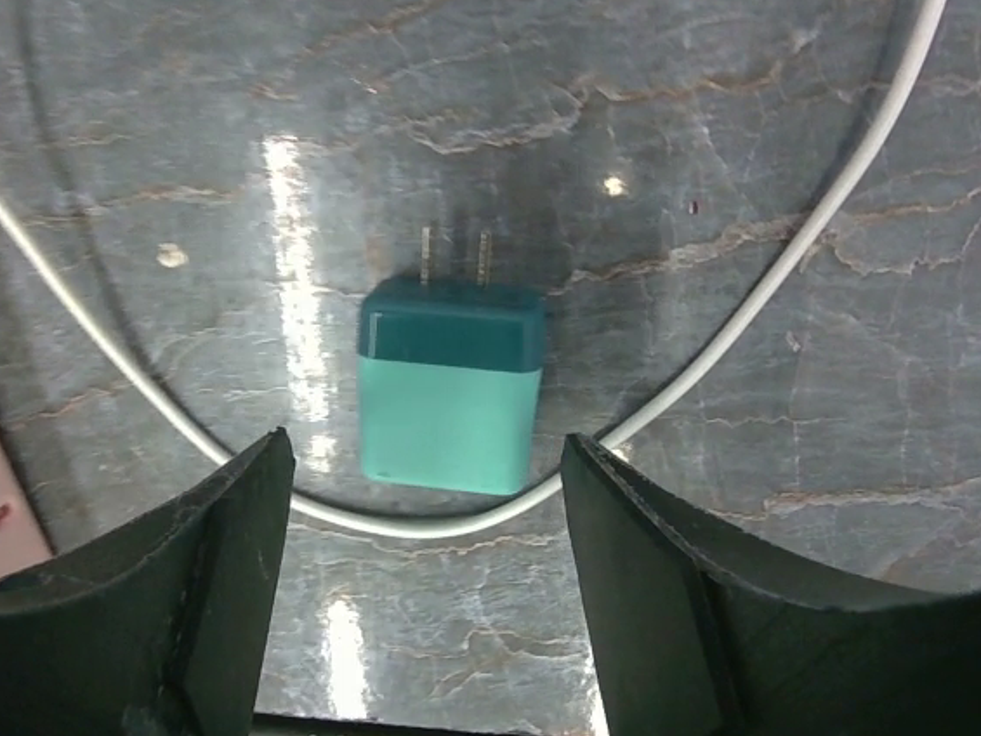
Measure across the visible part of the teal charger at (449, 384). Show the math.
Real size ≈ 3.9 cm
Edge pixels: (360, 375), (537, 394)
Size in pixels = sqrt((537 - 360)^2 + (394 - 375)^2) = 178 px
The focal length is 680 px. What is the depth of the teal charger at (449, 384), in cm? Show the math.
Depth = focal length * real size / size in pixels = 680 * 3.9 / 178 = 14.9 cm
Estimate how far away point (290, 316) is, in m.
0.18
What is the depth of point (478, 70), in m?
0.15
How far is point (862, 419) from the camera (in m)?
0.17
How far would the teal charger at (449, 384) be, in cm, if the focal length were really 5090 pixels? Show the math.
Depth = focal length * real size / size in pixels = 5090 * 3.9 / 178 = 111.5 cm
